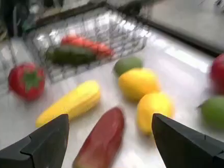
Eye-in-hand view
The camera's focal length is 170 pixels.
Would a 2 inches advance of the TCP along its approach vector fall short of the long red pepper seen at x=100, y=138?

yep

distance left right from fingers to the long red pepper seen at x=100, y=138 (inches)?

left: 0.1 inches

Up-down offset from the TCP line to the long red pepper seen at x=100, y=138, per the wrist camera (inches)?

down: 2.9 inches

